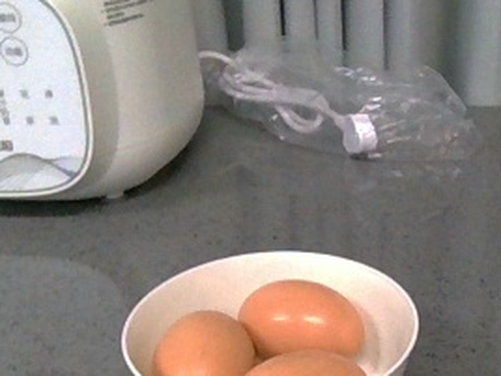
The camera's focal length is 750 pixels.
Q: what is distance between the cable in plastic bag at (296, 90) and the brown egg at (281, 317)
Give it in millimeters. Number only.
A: 372
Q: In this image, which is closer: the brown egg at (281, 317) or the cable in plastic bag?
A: brown egg
